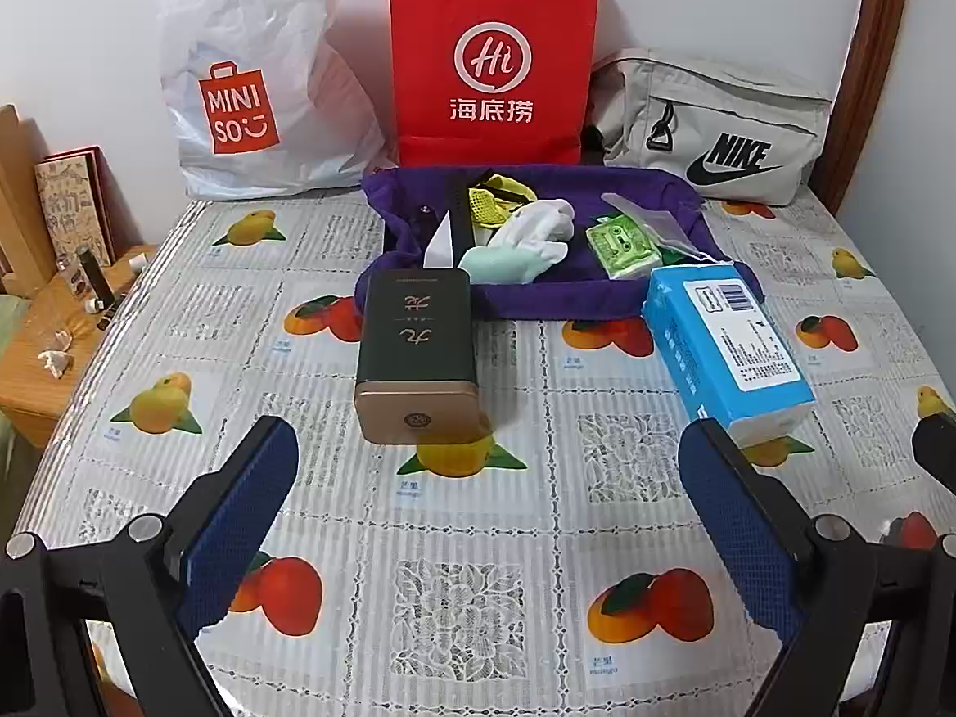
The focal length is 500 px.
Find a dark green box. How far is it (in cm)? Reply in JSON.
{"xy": [417, 350], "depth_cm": 32.8}
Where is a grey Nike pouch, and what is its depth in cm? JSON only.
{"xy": [714, 125], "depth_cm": 55.5}
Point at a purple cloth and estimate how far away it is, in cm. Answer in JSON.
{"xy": [547, 297], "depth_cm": 42.1}
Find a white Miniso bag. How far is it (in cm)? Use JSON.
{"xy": [252, 68], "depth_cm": 42.7}
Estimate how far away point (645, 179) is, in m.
0.582
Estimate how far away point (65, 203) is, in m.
0.648
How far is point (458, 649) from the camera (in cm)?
23.5
